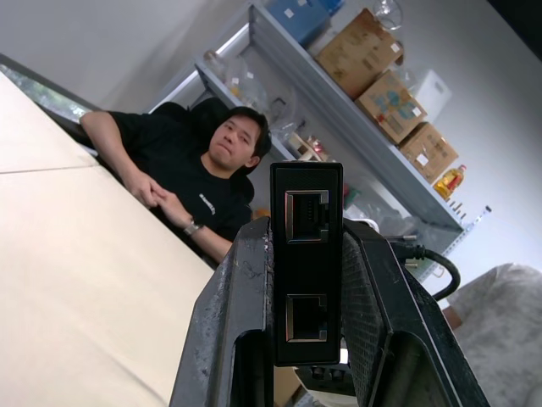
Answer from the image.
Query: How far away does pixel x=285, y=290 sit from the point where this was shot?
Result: Around 9.3cm.
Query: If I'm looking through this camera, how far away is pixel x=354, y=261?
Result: Around 8.0cm.
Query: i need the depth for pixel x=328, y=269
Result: Around 9.3cm.
